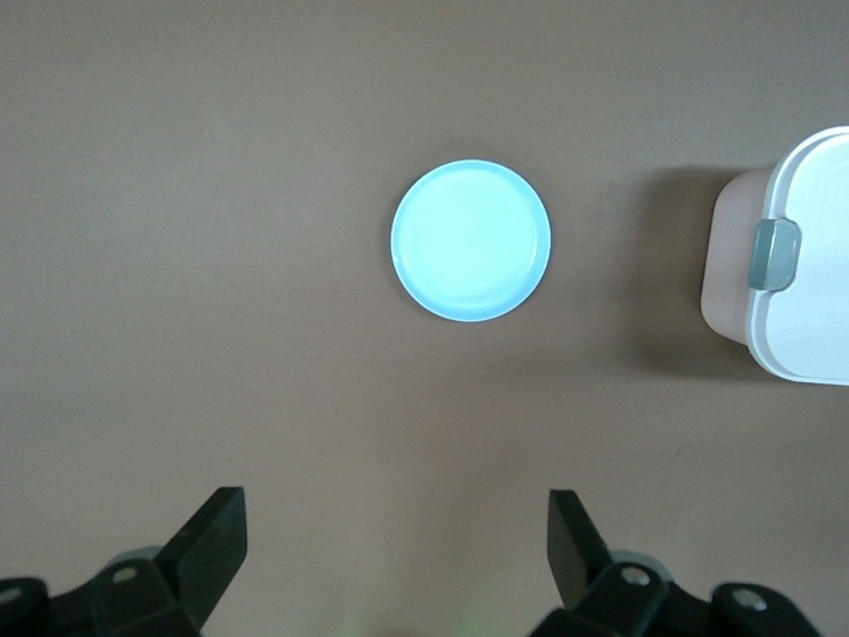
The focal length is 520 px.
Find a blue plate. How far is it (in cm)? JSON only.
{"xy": [470, 228], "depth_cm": 60.8}
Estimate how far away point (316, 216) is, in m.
0.604
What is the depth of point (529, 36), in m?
0.577
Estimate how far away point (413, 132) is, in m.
0.591
